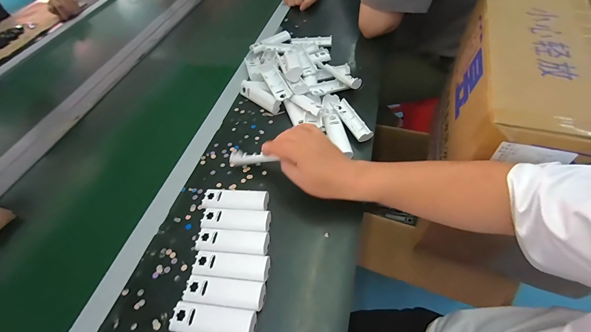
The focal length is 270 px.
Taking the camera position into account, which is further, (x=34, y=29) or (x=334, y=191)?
(x=34, y=29)

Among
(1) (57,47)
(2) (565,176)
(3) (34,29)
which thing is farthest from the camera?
(1) (57,47)

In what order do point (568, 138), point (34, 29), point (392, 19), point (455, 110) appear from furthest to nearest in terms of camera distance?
point (34, 29), point (392, 19), point (455, 110), point (568, 138)

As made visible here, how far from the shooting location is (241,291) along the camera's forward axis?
0.348 metres

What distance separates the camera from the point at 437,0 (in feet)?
2.341

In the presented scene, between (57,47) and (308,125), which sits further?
(57,47)

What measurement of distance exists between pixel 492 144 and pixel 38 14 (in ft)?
5.005

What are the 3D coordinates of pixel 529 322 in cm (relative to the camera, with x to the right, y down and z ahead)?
(32.9, 22.0, 38.6)

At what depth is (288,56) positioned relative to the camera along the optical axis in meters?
0.632

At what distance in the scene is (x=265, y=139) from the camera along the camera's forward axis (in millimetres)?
527

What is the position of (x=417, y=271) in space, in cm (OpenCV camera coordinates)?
(32.3, 27.8, 72.5)

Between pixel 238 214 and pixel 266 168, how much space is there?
0.103m

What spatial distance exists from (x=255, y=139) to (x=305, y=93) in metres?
0.138

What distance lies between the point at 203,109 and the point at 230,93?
192 mm

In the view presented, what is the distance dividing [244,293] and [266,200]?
0.444 feet

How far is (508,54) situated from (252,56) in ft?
1.721

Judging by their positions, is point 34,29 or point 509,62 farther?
point 34,29

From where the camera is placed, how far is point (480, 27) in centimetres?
53.2

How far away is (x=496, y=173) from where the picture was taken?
0.341 metres

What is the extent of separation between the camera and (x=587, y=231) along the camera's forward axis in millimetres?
237

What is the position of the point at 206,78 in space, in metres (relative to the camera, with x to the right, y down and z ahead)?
(-0.249, -0.243, 0.764)

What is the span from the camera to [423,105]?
96.4 cm

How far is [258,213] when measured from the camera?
412 mm
